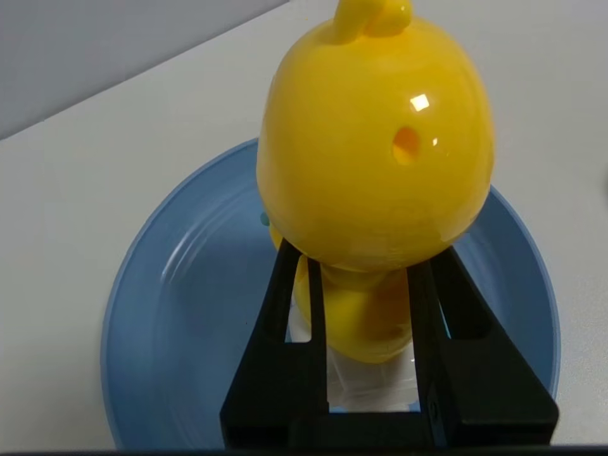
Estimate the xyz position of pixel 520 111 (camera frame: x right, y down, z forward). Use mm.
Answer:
(132, -71, 241)

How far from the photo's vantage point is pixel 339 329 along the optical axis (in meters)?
0.129

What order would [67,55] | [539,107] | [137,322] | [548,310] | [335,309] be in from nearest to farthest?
[335,309] < [548,310] < [137,322] < [539,107] < [67,55]

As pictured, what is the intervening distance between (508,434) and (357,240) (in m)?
0.048

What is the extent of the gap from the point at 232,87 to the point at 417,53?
9.00 inches

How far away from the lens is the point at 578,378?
0.562ft

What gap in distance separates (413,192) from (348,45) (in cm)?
3.4

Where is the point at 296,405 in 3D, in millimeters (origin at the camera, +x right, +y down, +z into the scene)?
(-1, 34, 78)

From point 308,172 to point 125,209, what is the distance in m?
0.201

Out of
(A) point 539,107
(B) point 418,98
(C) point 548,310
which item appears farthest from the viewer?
(A) point 539,107

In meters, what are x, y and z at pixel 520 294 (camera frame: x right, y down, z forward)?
(0.099, 0.030, 0.180)

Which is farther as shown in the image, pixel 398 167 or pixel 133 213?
pixel 133 213

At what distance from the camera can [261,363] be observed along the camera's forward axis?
87 mm

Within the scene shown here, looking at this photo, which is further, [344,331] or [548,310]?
[548,310]

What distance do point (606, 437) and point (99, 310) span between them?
249 mm

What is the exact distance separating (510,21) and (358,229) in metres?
0.271

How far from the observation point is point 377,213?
0.088 meters

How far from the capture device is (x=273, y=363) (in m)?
0.087

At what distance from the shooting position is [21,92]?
0.289 metres

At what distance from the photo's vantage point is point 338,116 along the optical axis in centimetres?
8.5

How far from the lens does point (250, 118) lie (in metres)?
0.276

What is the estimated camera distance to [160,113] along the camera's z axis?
0.956ft

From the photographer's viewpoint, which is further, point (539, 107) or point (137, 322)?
point (539, 107)
